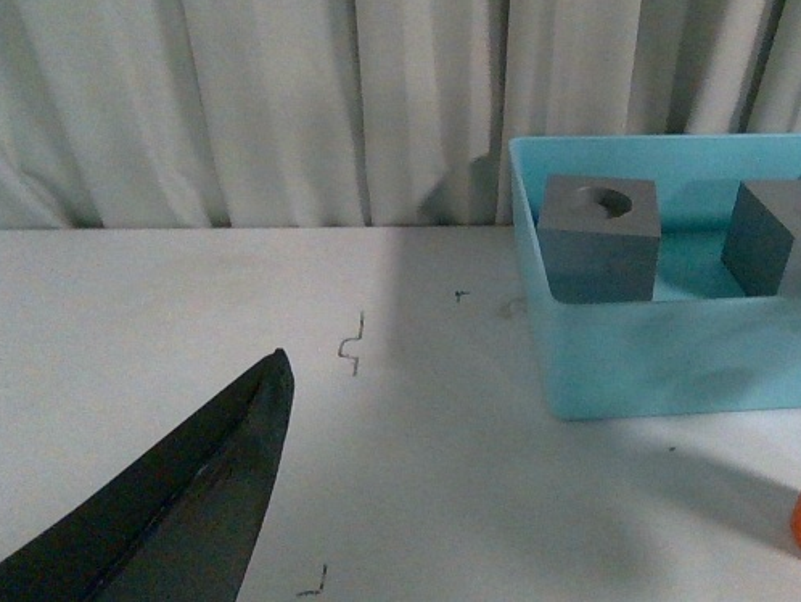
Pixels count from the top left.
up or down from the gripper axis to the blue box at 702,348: down
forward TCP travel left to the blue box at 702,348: 222 millimetres
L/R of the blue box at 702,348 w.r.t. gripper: right
